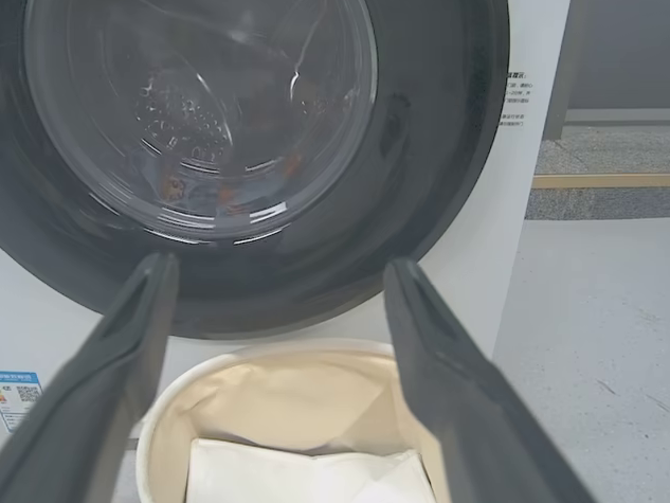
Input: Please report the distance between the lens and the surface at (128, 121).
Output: Its depth is about 48.0 centimetres.
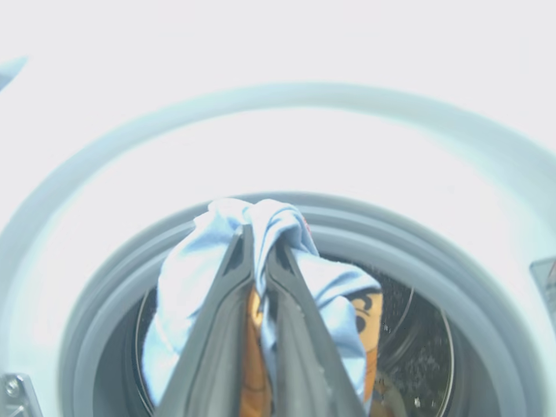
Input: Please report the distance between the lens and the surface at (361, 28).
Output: Its depth is about 14.4 centimetres.
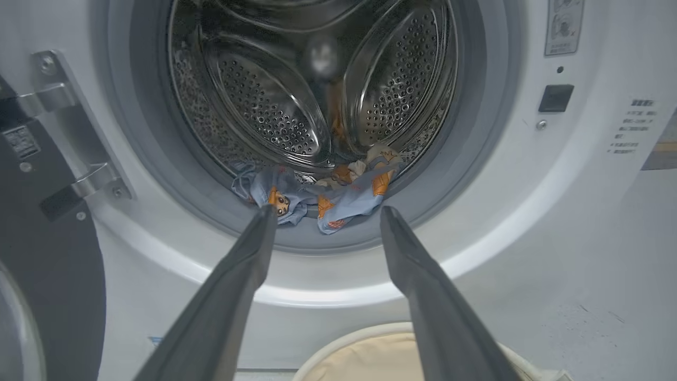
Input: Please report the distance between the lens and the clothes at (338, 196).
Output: Its depth is about 35.0 centimetres.
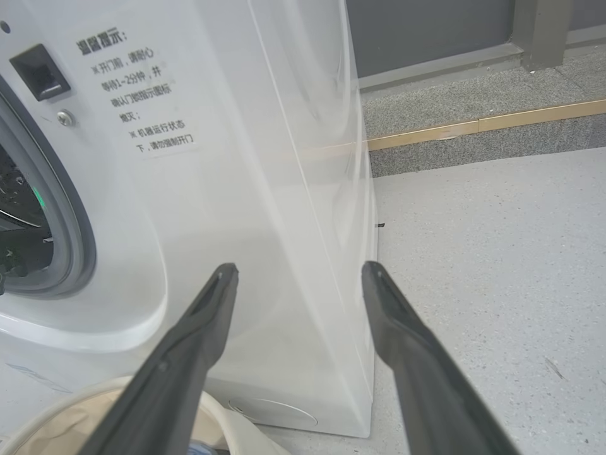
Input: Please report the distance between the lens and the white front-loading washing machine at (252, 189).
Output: Its depth is about 14.7 centimetres.
